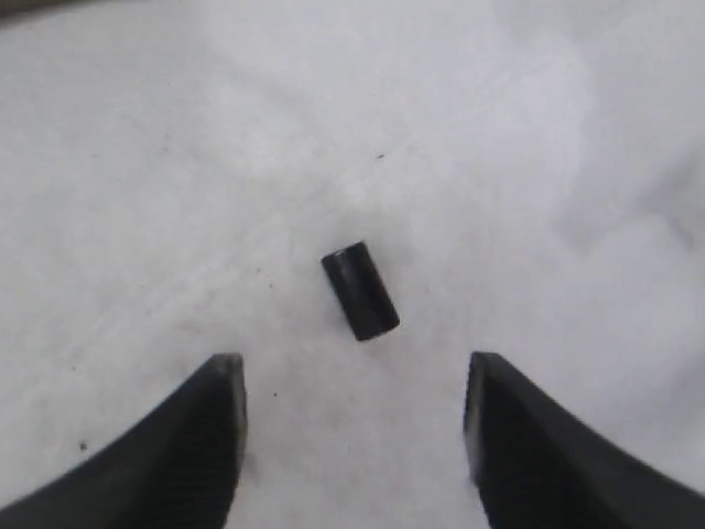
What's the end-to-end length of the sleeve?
3.9 cm.
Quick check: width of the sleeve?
2.0 cm.
